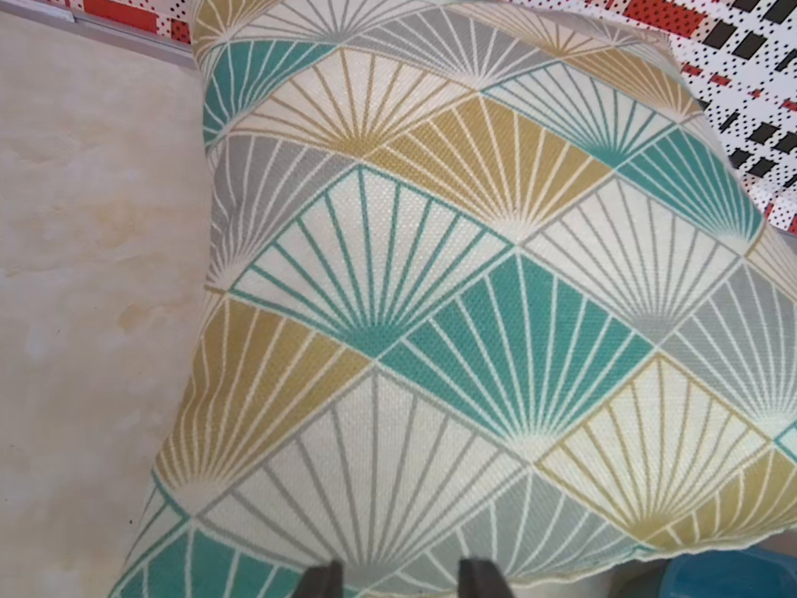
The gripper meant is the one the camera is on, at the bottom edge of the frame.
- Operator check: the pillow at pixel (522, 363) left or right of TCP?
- Right
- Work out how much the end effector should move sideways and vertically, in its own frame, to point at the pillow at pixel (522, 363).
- Right by 2.0 in, down by 0.9 in
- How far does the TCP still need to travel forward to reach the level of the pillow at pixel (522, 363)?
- 4.2 in
